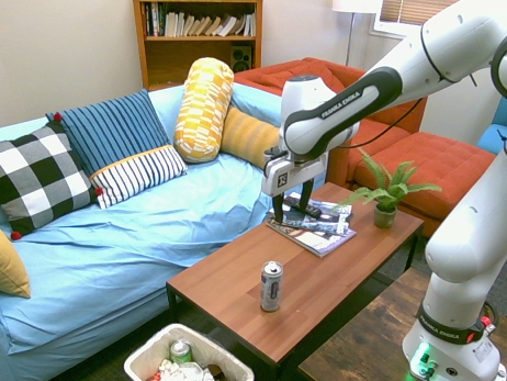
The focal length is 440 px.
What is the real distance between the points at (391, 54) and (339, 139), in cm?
19.4
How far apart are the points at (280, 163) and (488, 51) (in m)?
0.46
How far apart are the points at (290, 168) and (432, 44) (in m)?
0.41
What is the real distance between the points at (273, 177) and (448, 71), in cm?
41.0
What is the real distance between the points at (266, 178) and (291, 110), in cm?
15.9
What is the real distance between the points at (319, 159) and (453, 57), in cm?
44.1
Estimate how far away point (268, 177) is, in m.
0.98
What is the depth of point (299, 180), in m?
1.05
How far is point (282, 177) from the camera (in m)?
1.00
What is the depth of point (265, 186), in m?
1.00
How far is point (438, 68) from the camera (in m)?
0.69
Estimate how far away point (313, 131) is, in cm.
81.6
